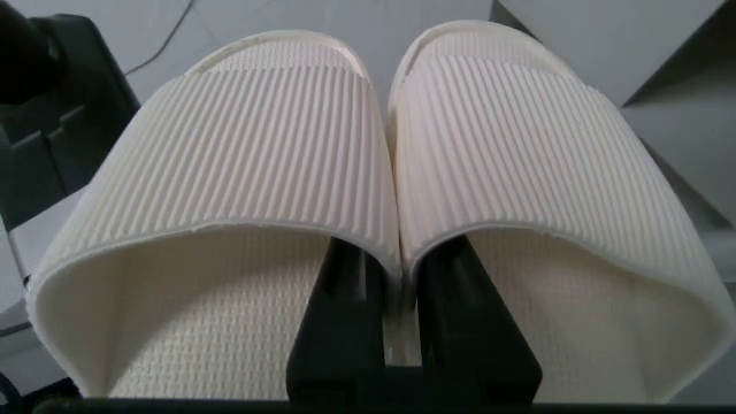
Is the camera more than 1100 millimeters away from the point at 395,44? (yes/no)
No.
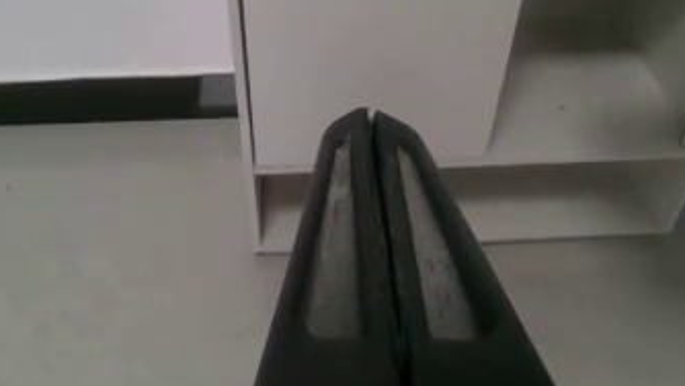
Is the camera more than 1000 millimeters away from the point at 593,319? (yes/no)
No.
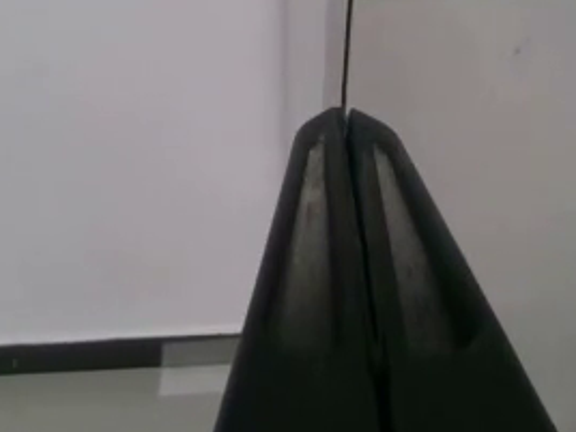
Is the camera more than 600 millimeters away from the point at 7,284? (yes/no)
Yes.
